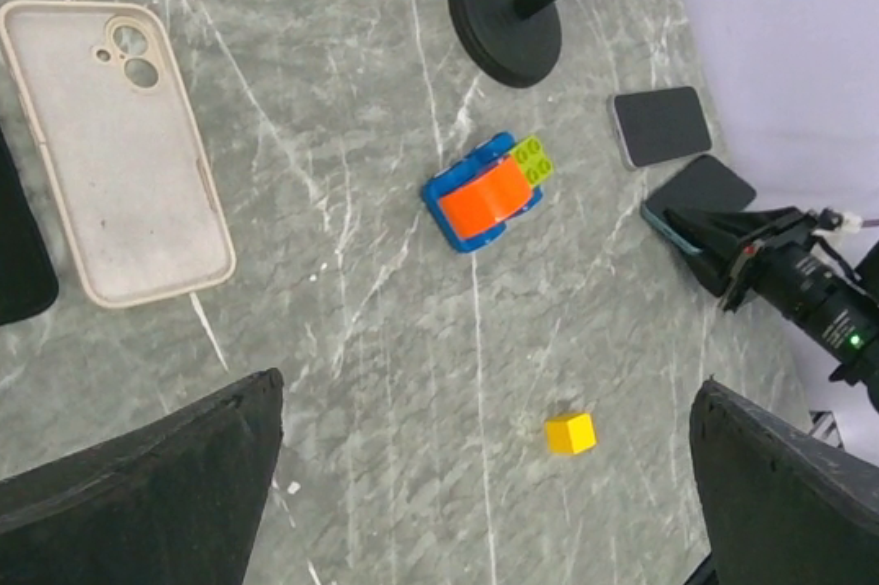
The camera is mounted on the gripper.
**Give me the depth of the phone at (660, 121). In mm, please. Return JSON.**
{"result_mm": 685}

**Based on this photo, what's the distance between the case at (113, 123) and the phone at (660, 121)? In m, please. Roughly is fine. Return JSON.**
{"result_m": 0.49}

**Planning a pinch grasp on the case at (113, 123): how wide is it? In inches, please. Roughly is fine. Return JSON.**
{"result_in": 3}

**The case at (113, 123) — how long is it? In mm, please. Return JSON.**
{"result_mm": 153}

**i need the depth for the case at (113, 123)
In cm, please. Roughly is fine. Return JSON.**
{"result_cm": 35}

